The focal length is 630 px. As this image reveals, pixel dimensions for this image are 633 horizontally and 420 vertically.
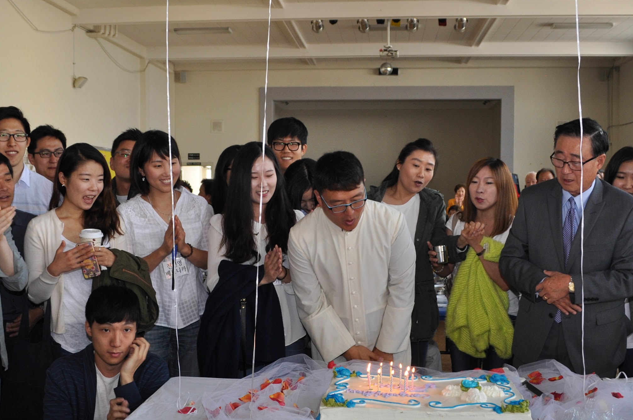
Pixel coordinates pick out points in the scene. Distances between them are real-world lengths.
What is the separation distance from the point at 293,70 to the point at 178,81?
2.49 metres

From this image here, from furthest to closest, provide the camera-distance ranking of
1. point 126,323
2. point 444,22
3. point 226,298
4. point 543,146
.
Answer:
point 543,146, point 444,22, point 226,298, point 126,323

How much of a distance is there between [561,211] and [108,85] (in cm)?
931

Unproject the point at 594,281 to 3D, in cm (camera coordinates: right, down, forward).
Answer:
(99, 25, 224)

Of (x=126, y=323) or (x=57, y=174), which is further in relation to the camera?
(x=57, y=174)

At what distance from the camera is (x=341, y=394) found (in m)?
1.79

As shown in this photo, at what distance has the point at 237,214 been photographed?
2575 millimetres

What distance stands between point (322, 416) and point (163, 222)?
1.40 metres

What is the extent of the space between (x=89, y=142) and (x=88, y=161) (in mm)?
8306

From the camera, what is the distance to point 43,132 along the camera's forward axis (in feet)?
11.8

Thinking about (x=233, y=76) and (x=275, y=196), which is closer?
(x=275, y=196)

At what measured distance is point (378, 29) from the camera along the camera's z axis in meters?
10.6

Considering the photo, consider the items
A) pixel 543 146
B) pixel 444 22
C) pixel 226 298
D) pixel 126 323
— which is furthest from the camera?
pixel 543 146

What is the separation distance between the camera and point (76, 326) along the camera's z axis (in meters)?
2.45

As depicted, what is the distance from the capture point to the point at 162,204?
2.86 meters

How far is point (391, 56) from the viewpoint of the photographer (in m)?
10.8

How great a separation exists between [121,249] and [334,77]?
35.6ft

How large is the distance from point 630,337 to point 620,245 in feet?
1.74

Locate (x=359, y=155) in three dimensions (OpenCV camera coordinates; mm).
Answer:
(996, -1273, 14593)

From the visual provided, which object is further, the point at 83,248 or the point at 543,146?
the point at 543,146

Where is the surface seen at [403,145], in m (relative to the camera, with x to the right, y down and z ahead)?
(2.06, -1.54, 15.02)

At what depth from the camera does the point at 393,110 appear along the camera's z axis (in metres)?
14.6

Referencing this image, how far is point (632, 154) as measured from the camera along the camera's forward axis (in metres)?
2.74
